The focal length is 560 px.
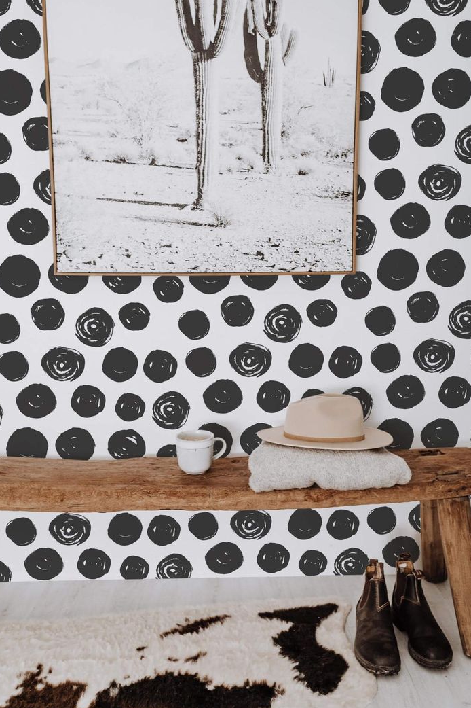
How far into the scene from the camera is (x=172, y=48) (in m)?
1.79

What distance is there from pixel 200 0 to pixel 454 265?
1.23m

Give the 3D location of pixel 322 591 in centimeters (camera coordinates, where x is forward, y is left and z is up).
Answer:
(196, -31, -84)

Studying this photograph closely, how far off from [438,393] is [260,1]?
146cm

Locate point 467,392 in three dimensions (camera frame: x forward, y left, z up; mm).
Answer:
(2033, -852, -140)

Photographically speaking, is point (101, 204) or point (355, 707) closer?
point (355, 707)

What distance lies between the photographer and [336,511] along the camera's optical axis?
206 cm

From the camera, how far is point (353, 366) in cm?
200

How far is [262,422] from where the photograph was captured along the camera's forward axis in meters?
2.01

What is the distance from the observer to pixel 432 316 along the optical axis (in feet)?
6.53

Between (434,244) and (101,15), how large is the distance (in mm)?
1339

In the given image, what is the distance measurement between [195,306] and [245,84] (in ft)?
2.45

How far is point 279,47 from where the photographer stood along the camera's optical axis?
181 centimetres

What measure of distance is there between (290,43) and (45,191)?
0.94 meters

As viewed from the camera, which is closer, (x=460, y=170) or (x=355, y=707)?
(x=355, y=707)

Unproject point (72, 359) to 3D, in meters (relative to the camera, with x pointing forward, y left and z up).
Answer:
(1.95, 0.57, -0.02)

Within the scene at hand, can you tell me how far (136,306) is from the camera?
1934 mm

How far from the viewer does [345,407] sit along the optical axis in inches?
69.0

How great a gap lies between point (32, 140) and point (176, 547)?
1508 millimetres

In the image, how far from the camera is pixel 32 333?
1936 millimetres
